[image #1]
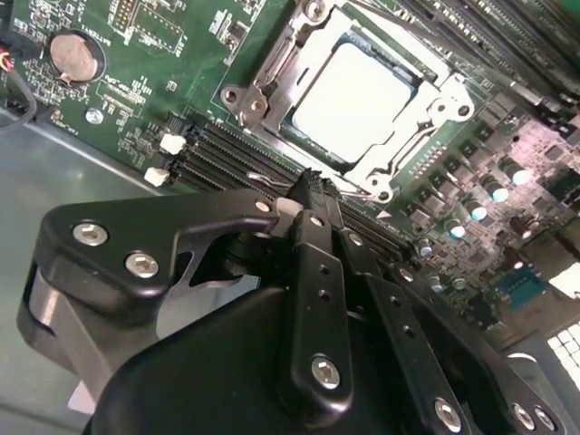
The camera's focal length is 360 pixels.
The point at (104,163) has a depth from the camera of 18.4 cm.
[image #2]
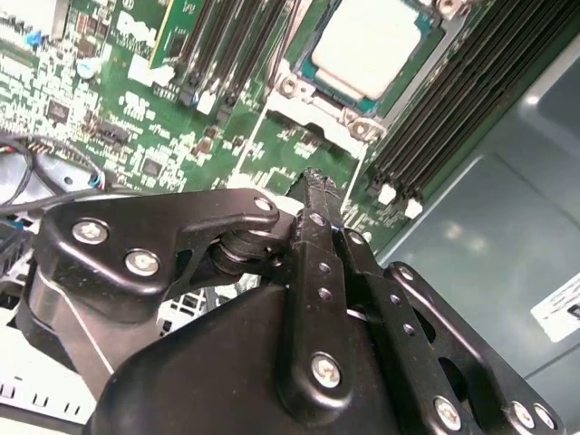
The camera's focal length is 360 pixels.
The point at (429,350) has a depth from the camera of 8.2 cm.
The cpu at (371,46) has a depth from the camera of 17.7 cm.
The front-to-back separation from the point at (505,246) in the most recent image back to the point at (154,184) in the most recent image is 6.1 cm.
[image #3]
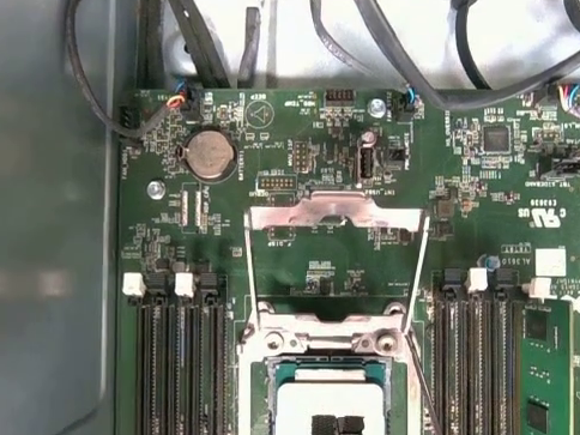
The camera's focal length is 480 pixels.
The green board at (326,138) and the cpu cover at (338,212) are 3.3 cm apart.
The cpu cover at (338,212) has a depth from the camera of 19.9 cm.
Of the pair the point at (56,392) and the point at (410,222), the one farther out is the point at (410,222).
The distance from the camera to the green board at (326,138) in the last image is 20.7 cm.
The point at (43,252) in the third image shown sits 15.6 cm from the camera.
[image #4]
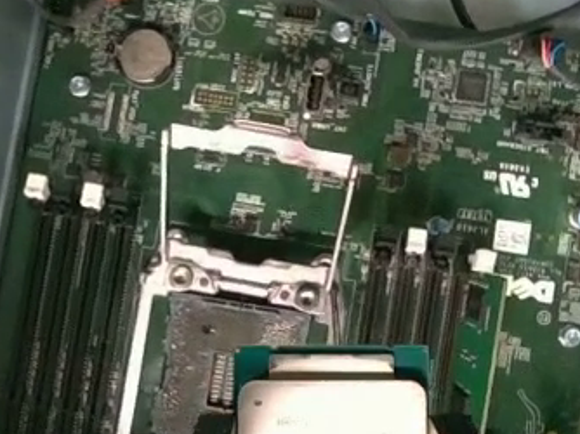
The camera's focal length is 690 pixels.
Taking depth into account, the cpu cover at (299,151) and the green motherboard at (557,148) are 9.7 cm apart.
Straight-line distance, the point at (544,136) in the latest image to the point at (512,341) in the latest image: 7.7 cm.
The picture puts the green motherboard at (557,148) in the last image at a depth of 25.5 cm.
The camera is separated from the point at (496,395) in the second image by 8.3 cm.
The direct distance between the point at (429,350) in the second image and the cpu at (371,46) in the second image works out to 14.9 cm.
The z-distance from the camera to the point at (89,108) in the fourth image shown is 25.9 cm.
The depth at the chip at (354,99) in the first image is 16.0 cm.
